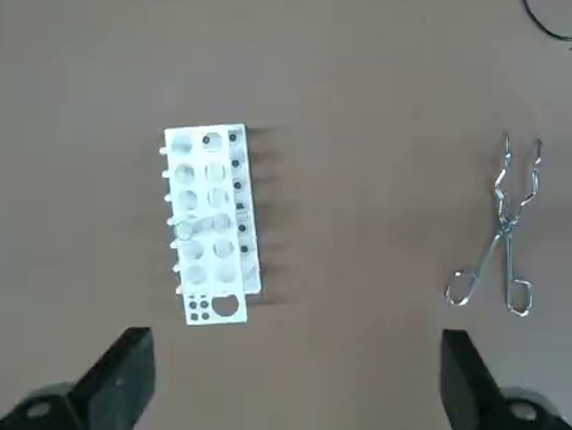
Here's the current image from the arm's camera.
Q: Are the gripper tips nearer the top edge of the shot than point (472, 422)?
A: yes
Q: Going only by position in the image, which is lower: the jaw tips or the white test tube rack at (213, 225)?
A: the jaw tips
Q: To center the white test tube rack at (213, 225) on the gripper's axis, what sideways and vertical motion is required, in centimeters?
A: left: 12.3 cm, down: 5.0 cm
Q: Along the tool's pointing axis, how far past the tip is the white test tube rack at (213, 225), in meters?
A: 0.377 m
